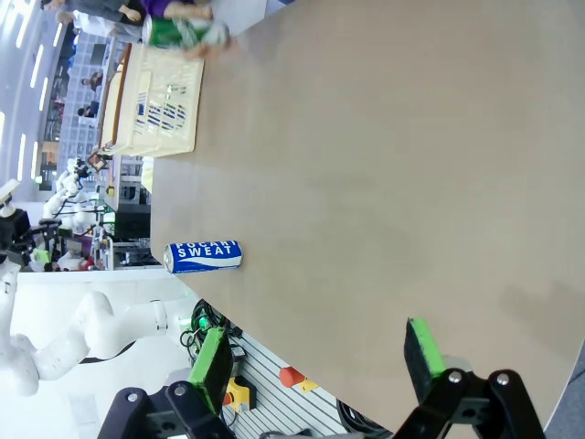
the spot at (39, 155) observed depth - 346.7 cm.
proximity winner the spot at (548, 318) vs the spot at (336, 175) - The spot at (548, 318).
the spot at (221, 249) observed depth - 52.8 cm.
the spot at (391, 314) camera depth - 31.7 cm.
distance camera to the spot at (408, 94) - 29.4 cm.
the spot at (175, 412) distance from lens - 8.5 cm.
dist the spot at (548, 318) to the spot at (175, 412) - 24.9 cm.
